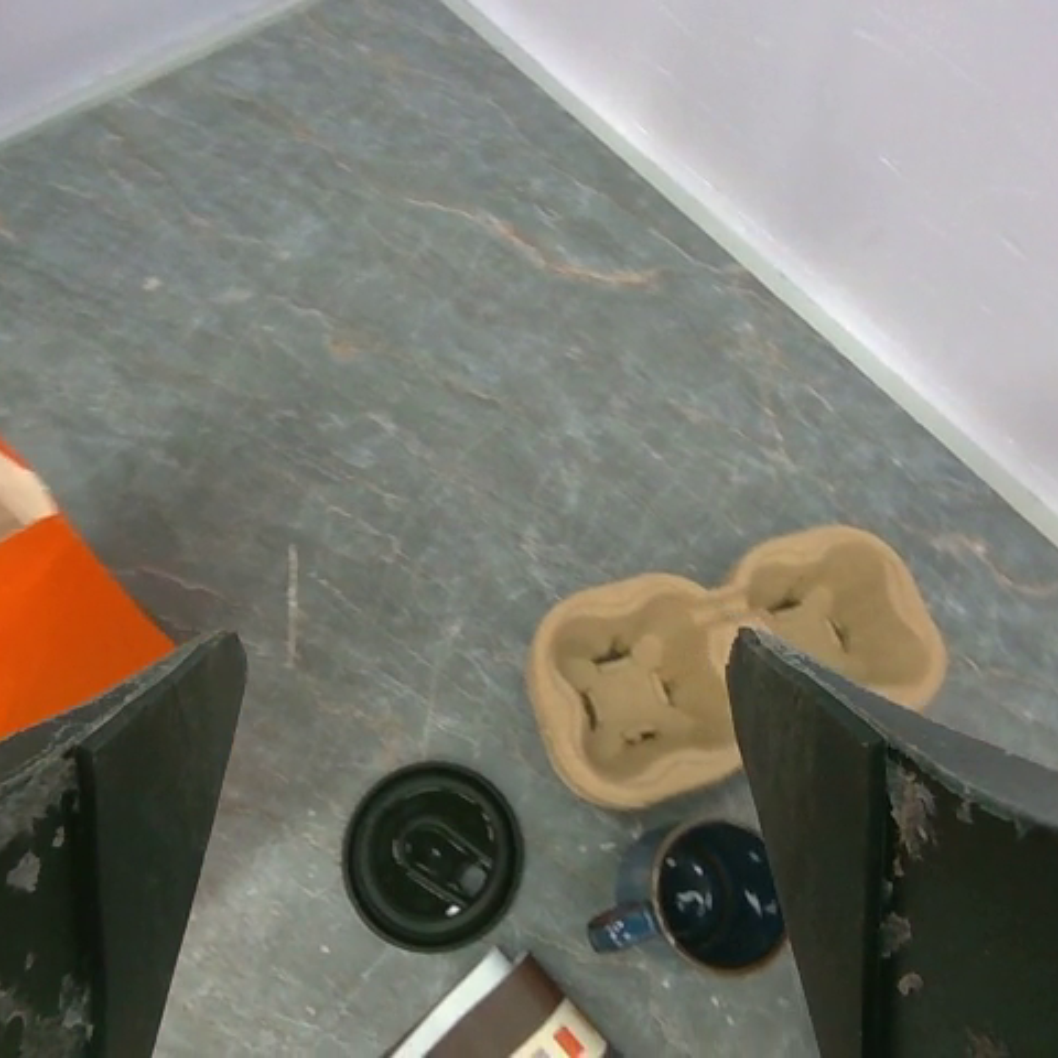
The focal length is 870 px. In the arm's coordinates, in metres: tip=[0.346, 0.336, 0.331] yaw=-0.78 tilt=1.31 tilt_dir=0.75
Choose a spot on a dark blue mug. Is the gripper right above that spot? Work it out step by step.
Dark blue mug: pixel (693, 880)
Where the gripper would land: (406, 833)
Offset right in the image ≈ 0.129 m
Offset up in the image ≈ -0.023 m
Image right, in the arm's axes = (cos(yaw), sin(yaw)) = (cos(-0.78), sin(-0.78)) = (0.711, -0.703)
Image up, in the arm's axes = (-sin(yaw), cos(yaw)) = (0.703, 0.711)
Move = offset right · image right + offset up · image up = 0.129 · (0.711, -0.703) + (-0.023) · (0.703, 0.711) = (0.076, -0.107) m
Target = tip + move = (0.346, 0.336) + (0.076, -0.107) = (0.422, 0.229) m
Distance to move = √(0.076² + (-0.107)²) = 0.131 m
Lined up (within 0.02 m)? 0.131 ≥ 0.02, so no
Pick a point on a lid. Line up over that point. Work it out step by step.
Lid: pixel (435, 849)
Where the gripper would land: (406, 833)
Offset right in the image ≈ 0.013 m
Offset up in the image ≈ -0.006 m
Image right, in the arm's axes = (cos(yaw), sin(yaw)) = (cos(-0.78), sin(-0.78)) = (0.711, -0.703)
Image up, in the arm's axes = (-sin(yaw), cos(yaw)) = (0.703, 0.711)
Move = offset right · image right + offset up · image up = 0.013 · (0.711, -0.703) + (-0.006) · (0.703, 0.711) = (0.005, -0.013) m
Target = tip + move = (0.346, 0.336) + (0.005, -0.013) = (0.351, 0.323) m
Distance to move = √(0.005² + (-0.013)²) = 0.014 m
Lined up before moving (within 0.02 m)? 0.014 < 0.02, so yes
